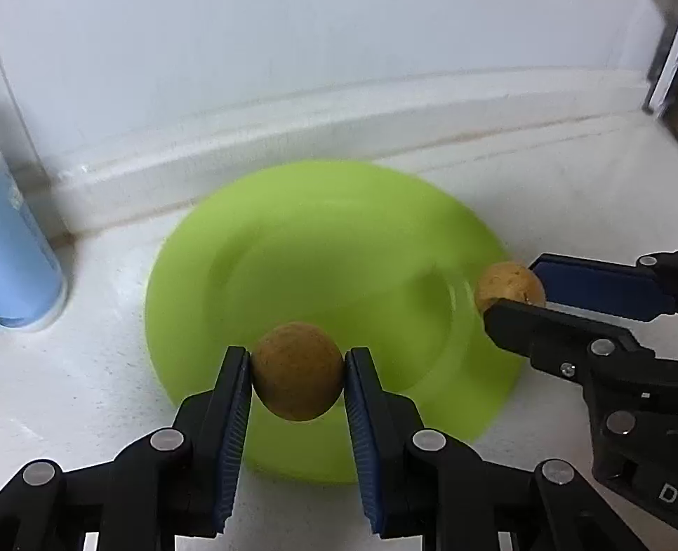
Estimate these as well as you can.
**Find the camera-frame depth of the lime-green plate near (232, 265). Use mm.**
258 millimetres

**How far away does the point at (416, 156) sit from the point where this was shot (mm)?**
351 millimetres

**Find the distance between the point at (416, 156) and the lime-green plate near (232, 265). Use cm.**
18.6 centimetres

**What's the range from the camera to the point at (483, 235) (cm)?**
27.1 centimetres

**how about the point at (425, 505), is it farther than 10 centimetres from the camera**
nope

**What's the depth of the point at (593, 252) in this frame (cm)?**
29.8 centimetres

